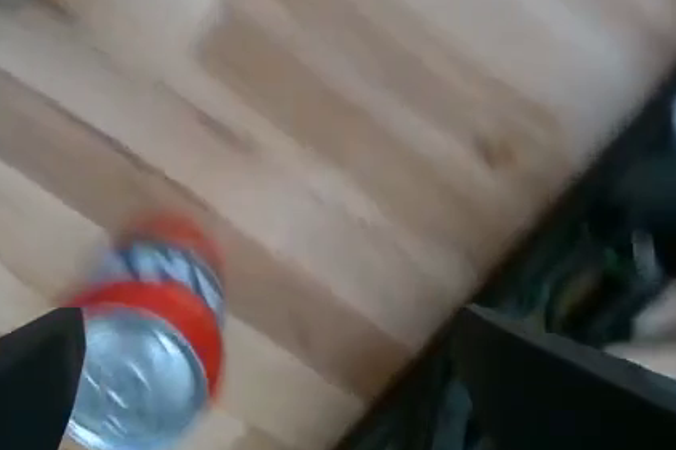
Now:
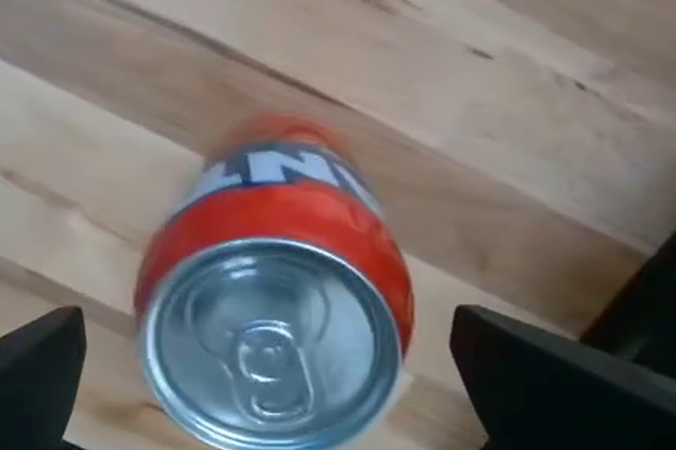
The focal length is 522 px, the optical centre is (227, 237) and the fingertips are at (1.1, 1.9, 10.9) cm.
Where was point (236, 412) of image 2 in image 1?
[99, 420]
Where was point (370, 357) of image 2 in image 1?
[189, 393]
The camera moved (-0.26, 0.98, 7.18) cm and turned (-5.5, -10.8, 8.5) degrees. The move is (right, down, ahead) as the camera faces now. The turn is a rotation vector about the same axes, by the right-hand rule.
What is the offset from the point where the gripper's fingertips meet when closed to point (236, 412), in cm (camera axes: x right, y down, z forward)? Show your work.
In image 1: (99, 420)
Lens distortion: small
Without the rotation = (99, 420) rotated by (5.5, 10.8, -8.5) degrees = (225, 371)
Shift in y = 371 − 412 = -41 px
Pixels from centre = 371 − 237 = 134 px
Depth = (focal length × move down − pixels from centre × move ahead) ÷ shift = (522 × 0.98 − 134 × 7.18) ÷ (-41) = (511.56 − 962.12) ÷ (-41) = -450.56 ÷ (-41) = 11.0 cm
Right of the camera = (x − centre x) × depth ÷ focal length = (236 − 227) × 11.0 ÷ 522 = 0.2 cm
Down from the camera = (y − centre y) × depth ÷ focal length = (412 − 237) × 11.0 ÷ 522 = 3.7 cm
From the fingertips = (right, down, depth) − fingertips = (0.2, 3.7, 11.0) − (1.1, 1.9, 10.9) = (-0.9, 1.8, 0.1) cm
Between the fingers? maybe
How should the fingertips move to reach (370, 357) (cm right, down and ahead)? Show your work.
In image 1: (189, 393)
Lens distortion: small
Without the rotation = (189, 393) rotated by (5.5, 10.8, -8.5) degrees = (307, 337)
Shift in x = 307 − 370 = -63 px
Pixels from centre = 307 − 227 = 80 px
Depth = (focal length × move right − pixels from centre × move ahead) ÷ shift = (522 × (-0.26) − 80 × 7.18) ÷ (-63) = (-135.72 − 574.4) ÷ (-63) = -710.12 ÷ (-63) = 11.3 cm
Right of the camera = (x − centre x) × depth ÷ focal length = (370 − 227) × 11.3 ÷ 522 = 3.1 cm
Down from the camera = (y − centre y) × depth ÷ focal length = (357 − 237) × 11.3 ÷ 522 = 2.6 cm
From the fingertips = (right, down, depth) − fingertips = (3.1, 2.6, 11.3) − (1.1, 1.9, 10.9) = (2.0, 0.7, 0.4) cm
Between the fingers? maybe
